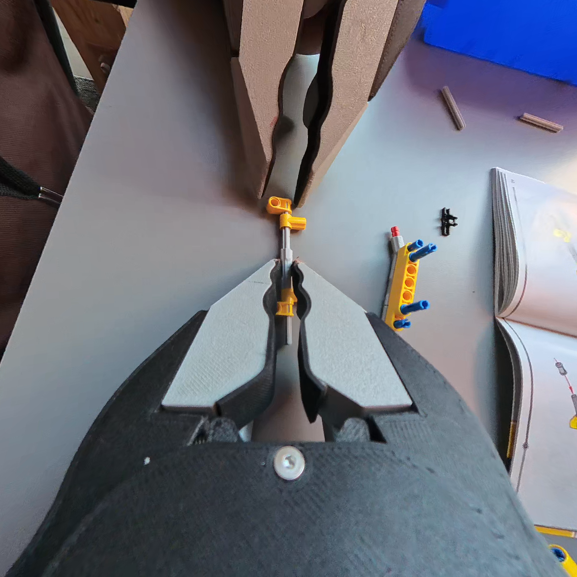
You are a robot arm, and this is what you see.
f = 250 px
Between the yellow connector at (285, 304) and the blue bin at (516, 26), the one more in the foreground is the yellow connector.
The range from the camera to the grey axle at (285, 243) is 15.3cm.
The distance from the camera to the spot at pixel (457, 228) is 18.4cm.
